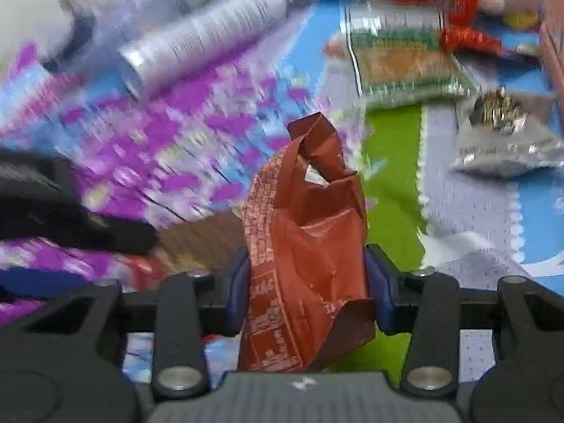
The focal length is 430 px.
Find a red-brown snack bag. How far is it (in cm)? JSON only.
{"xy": [310, 310], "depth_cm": 11.3}
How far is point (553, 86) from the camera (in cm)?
29.4
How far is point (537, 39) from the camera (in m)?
0.38
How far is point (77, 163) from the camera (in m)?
0.32
